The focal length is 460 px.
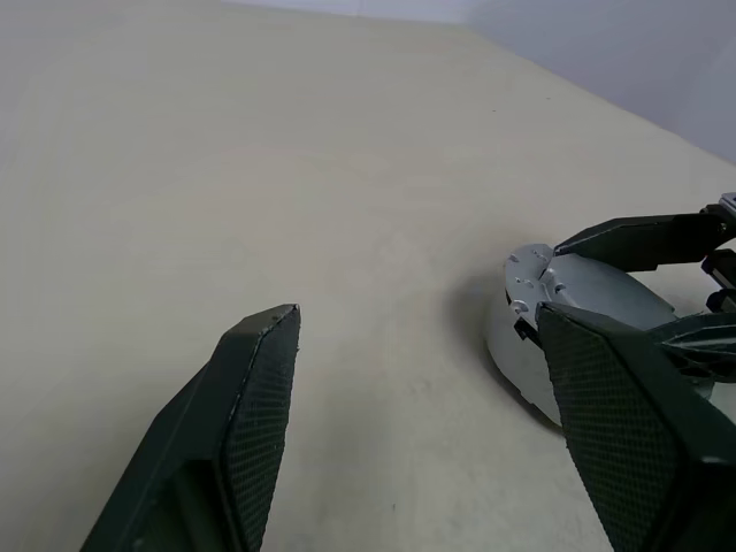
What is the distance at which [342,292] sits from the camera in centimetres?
21.1

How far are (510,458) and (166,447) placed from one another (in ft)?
0.45

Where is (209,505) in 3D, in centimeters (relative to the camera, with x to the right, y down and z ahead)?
(-2.1, 3.1, 6.0)

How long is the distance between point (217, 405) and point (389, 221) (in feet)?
0.68

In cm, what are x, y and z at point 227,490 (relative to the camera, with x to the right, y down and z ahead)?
(-1.9, 2.9, 6.1)

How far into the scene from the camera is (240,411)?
0.213 feet

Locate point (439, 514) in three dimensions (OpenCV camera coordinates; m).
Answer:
(0.023, 0.075, 0.142)

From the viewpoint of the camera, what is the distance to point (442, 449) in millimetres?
160

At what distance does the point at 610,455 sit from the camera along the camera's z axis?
72 mm

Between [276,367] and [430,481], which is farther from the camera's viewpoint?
[430,481]

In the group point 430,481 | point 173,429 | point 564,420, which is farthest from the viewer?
point 430,481

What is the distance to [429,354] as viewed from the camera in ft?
0.63

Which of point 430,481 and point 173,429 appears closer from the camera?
point 173,429

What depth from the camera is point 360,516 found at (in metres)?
0.14

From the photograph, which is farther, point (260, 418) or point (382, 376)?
point (382, 376)

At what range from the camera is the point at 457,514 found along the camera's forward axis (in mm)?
144

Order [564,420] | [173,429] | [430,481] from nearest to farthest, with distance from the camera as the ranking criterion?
[173,429] → [564,420] → [430,481]

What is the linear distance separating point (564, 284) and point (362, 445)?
108 millimetres

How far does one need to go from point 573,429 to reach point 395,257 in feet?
0.53

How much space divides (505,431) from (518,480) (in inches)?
0.72

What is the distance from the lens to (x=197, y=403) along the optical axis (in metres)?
0.07

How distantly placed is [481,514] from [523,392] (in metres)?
0.06

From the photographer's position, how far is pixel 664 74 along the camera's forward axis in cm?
88.3
